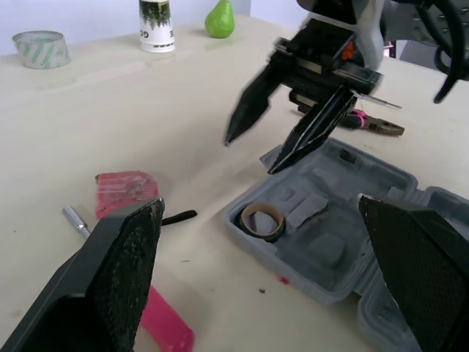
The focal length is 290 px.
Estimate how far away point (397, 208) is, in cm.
8.1
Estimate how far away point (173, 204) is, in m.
0.271
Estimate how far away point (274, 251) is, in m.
0.227
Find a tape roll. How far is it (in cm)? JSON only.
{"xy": [264, 208], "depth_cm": 25.2}
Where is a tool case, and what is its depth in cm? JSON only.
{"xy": [323, 254], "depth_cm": 22.6}
